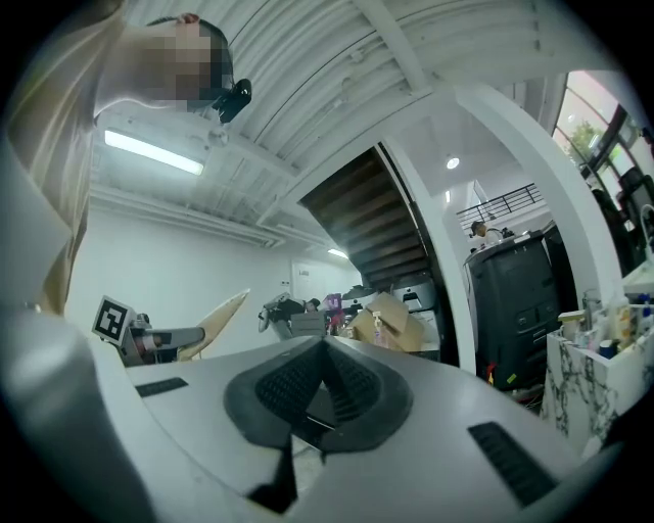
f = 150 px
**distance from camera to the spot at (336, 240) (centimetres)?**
In this image, the depth of the spot at (336, 240) is roughly 274.1 cm.

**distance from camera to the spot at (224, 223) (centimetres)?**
In this image, the depth of the spot at (224, 223) is roughly 233.0 cm.

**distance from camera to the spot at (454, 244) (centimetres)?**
In this image, the depth of the spot at (454, 244) is roughly 176.0 cm.

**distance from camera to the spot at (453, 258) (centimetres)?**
In this image, the depth of the spot at (453, 258) is roughly 84.3 cm.

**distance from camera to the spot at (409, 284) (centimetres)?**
In this image, the depth of the spot at (409, 284) is roughly 173.4 cm.

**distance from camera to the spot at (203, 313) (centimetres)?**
In this image, the depth of the spot at (203, 313) is roughly 208.6 cm.

